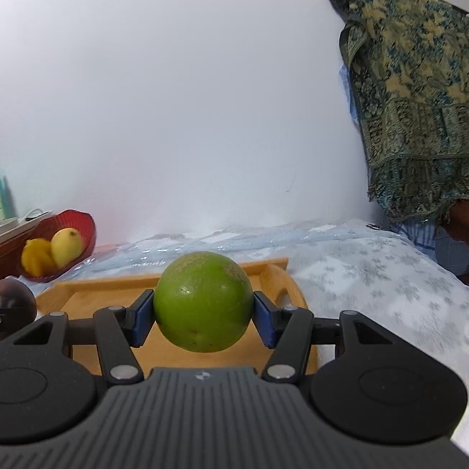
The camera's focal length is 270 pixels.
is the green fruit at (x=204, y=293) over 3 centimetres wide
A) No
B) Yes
B
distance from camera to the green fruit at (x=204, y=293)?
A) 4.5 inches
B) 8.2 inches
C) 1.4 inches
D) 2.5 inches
A
